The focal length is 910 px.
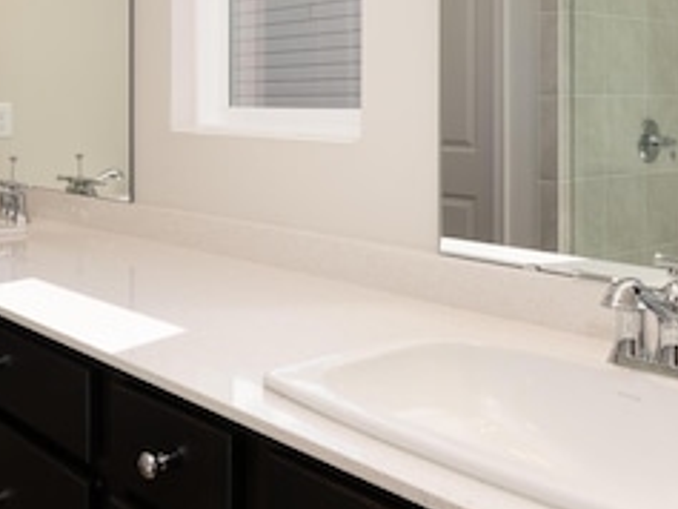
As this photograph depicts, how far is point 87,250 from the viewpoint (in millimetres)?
1958

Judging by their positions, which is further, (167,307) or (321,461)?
(167,307)

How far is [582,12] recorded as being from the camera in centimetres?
141

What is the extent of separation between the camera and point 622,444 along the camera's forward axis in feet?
3.81

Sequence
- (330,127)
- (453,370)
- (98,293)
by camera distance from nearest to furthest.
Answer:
1. (453,370)
2. (98,293)
3. (330,127)

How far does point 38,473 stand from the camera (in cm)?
133

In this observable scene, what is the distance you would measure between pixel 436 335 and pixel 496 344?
0.08 metres

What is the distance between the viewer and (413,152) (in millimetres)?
1575

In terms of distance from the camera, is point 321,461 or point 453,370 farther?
point 453,370

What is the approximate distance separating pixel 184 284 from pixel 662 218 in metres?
0.77

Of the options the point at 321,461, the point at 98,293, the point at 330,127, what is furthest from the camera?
the point at 330,127

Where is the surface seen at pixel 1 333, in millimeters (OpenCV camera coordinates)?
(-533, 126, 1400)

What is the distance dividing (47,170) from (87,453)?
1368 mm

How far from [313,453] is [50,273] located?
0.93m

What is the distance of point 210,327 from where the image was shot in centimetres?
133

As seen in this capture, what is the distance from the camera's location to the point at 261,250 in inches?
72.0

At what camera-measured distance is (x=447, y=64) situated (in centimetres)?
150

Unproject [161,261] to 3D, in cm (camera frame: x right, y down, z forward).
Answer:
(-36, 1, 184)

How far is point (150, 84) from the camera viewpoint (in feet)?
6.87

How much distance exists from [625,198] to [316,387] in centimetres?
61

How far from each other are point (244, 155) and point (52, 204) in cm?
77

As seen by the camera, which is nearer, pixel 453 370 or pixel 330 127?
pixel 453 370

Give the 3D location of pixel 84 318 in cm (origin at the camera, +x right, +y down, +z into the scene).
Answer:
(-38, 10, 134)
